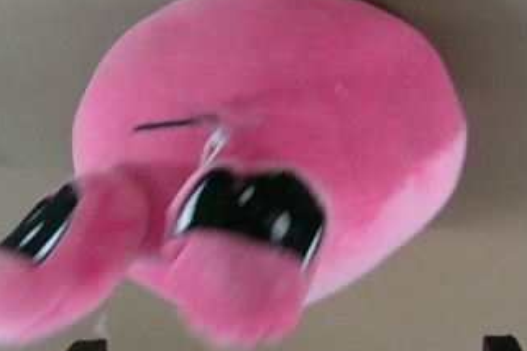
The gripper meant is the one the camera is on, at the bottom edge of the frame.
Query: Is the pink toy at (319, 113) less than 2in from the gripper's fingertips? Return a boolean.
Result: false
